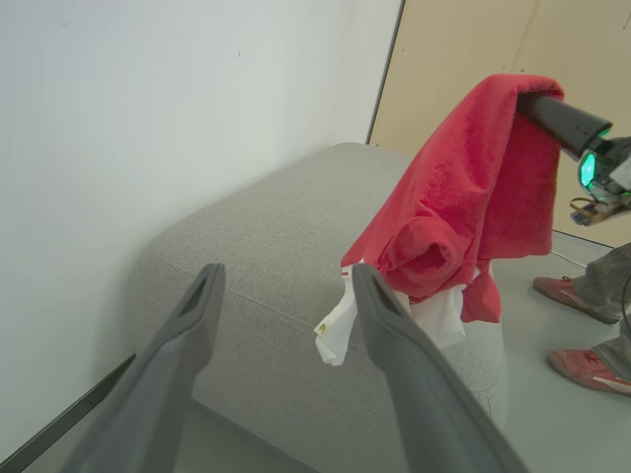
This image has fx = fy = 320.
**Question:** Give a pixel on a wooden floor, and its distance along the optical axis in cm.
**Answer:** not in view

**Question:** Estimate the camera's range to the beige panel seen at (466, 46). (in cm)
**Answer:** 146.8

